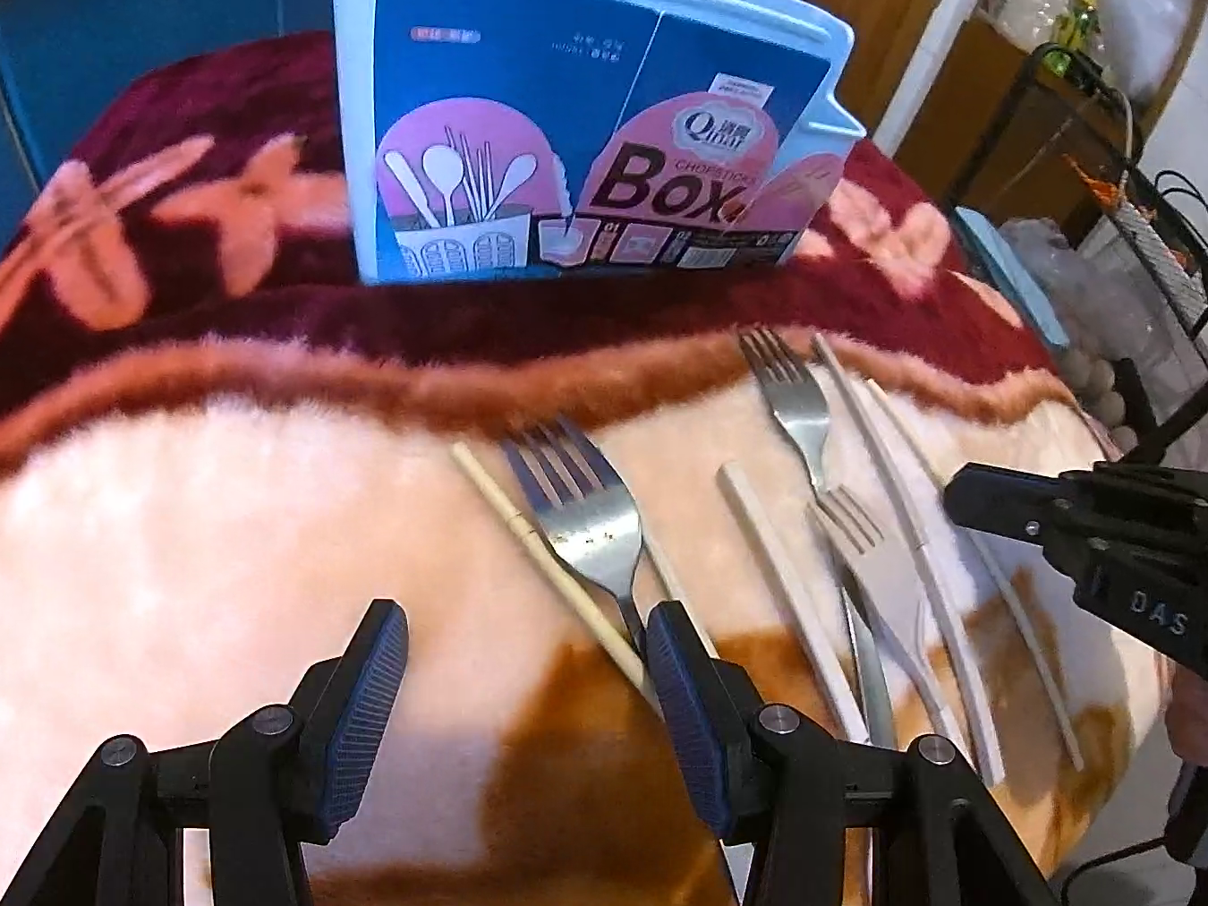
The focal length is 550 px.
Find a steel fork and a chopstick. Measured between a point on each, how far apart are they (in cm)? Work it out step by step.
Steel fork: pixel (590, 519), depth ~ 13.3 cm
Chopstick: pixel (544, 556), depth ~ 13.6 cm
Gap across the image ~ 1.4 cm
Depth gap = 13.6 - 13.3 = 0.3 cm
Straight-line distance = sqrt(gap across the image**2 + depth gap**2) = sqrt(1.4**2 + 0.3**2) = 1.4 cm
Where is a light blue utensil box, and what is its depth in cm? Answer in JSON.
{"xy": [590, 124], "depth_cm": 12.7}
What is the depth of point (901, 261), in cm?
22.9
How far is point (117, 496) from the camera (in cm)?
12.8
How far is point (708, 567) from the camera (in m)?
0.141
